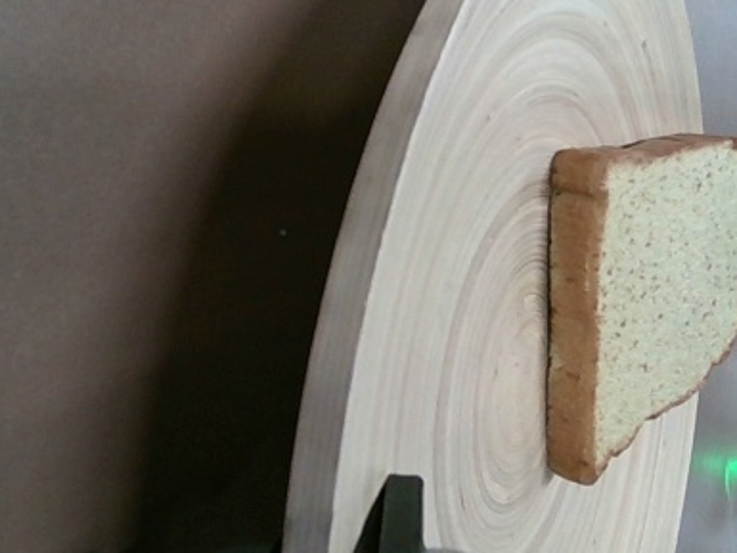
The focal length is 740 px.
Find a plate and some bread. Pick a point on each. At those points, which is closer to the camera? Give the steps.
Plate: at (519, 155), depth ≈ 20.9 cm
Bread: at (651, 299), depth ≈ 26.4 cm
Depths: 20.9 < 26.4
Closer to the camera: plate
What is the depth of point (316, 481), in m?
0.10
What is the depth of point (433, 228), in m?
0.16
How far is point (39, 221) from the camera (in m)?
0.11
